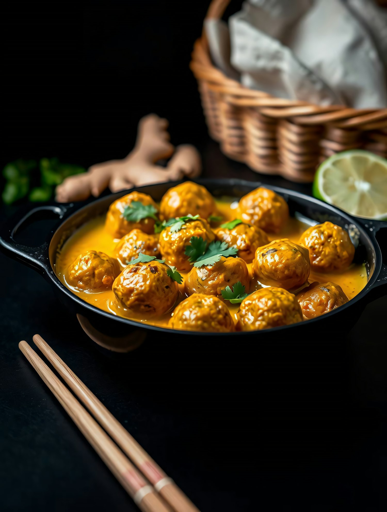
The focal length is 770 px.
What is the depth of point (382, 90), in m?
0.617
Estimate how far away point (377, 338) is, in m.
0.493
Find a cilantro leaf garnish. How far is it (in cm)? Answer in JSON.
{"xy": [175, 223], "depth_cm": 49.9}
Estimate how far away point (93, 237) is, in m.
0.535
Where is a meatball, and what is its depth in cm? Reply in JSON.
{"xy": [268, 310], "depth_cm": 42.2}
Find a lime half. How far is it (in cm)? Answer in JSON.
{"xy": [354, 183], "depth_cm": 59.4}
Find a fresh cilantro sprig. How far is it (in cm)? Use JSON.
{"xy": [169, 271], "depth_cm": 45.3}
